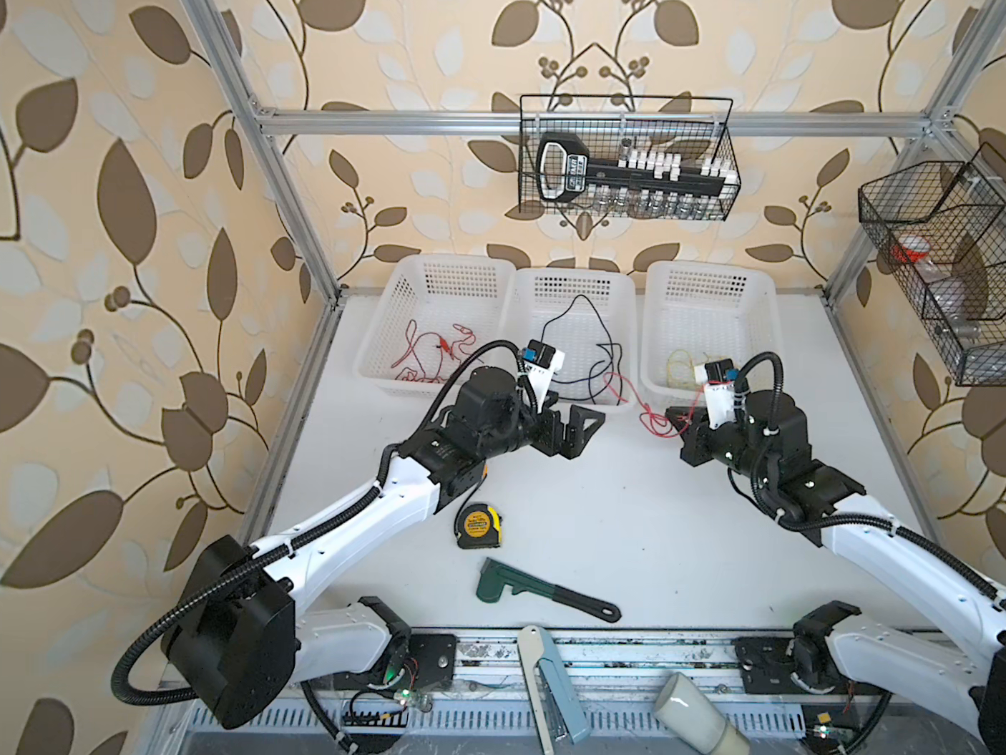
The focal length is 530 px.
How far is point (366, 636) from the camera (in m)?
0.607
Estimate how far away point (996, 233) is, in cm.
76.9
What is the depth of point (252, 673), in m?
0.408
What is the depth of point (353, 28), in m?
0.832
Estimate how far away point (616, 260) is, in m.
1.196
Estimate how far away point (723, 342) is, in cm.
112.7
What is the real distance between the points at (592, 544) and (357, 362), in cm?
53.4
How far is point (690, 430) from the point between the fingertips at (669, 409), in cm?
10.7
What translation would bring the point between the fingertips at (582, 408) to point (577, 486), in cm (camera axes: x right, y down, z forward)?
0.2, 15.5, 15.1
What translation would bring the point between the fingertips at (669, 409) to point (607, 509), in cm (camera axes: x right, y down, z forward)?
-8.7, 18.4, 9.0
